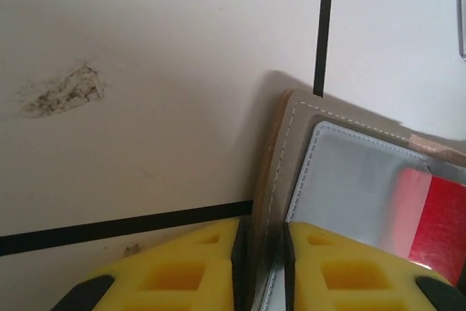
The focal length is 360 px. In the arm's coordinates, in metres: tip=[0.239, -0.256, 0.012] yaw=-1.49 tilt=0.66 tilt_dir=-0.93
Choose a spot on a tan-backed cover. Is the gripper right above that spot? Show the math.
Tan-backed cover: at (284, 159)
Going straight down, the gripper lands at: (264, 237)
Offset right in the picture ≈ 0.007 m
Offset up in the picture ≈ 0.020 m
Picture right, in the arm's axes = (cos(yaw), sin(yaw)) = (cos(-1.49), sin(-1.49)) = (0.081, -0.997)
Picture up, in the arm's axes = (-sin(yaw), cos(yaw)) = (0.997, 0.081)
Move = offset right · picture right + offset up · picture up = 0.007 · (0.081, -0.997) + 0.020 · (0.997, 0.081) = (0.021, -0.005) m
Goal = tip + move = (0.239, -0.256) + (0.021, -0.005) = (0.260, -0.261) m
Length of the move = √(0.021² + (-0.005)²) = 0.022 m
Lined up (within 0.02 m)? 0.022 ≥ 0.02, so no
